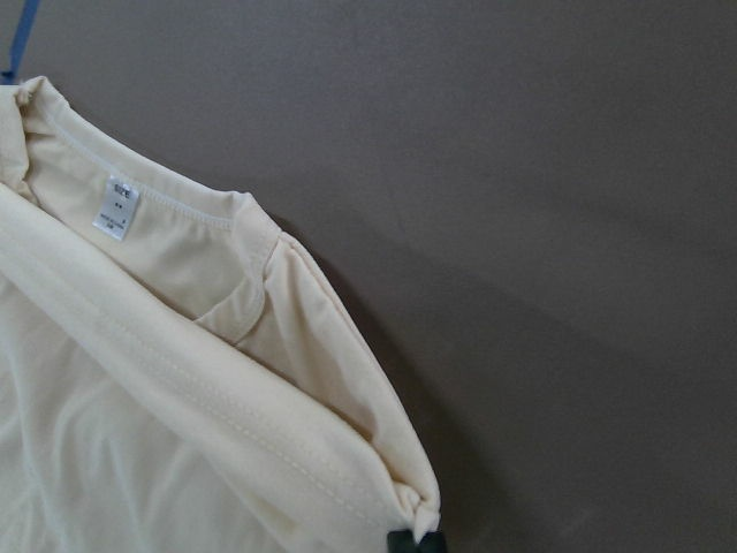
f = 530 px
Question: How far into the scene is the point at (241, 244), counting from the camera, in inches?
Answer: 8.8 in.

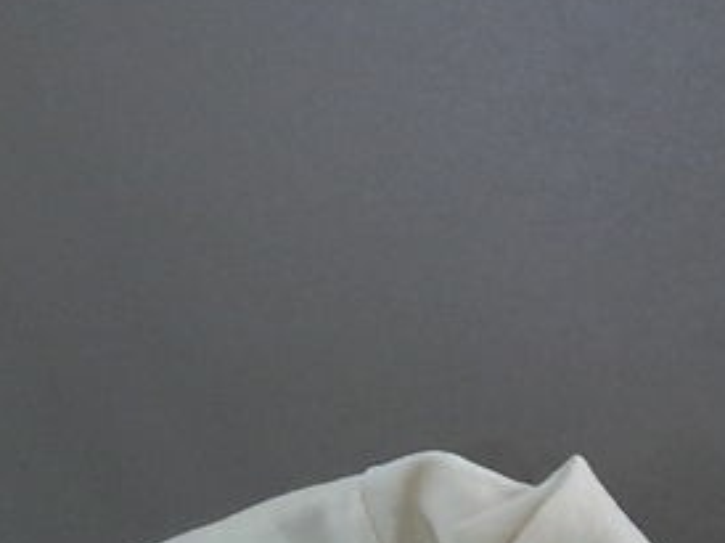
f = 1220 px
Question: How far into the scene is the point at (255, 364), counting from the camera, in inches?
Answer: 12.5 in.

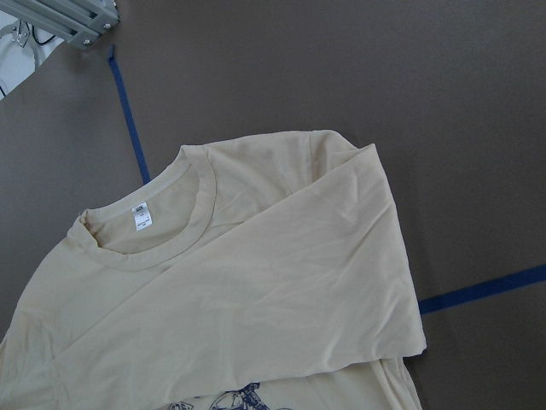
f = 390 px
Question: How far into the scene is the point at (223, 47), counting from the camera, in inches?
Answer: 14.9 in.

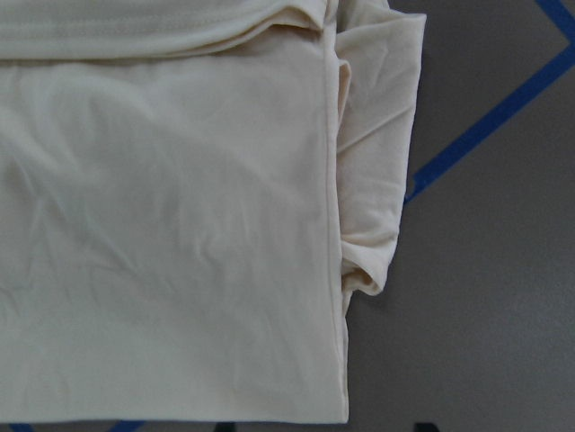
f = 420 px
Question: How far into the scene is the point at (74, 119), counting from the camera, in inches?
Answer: 10.1 in.

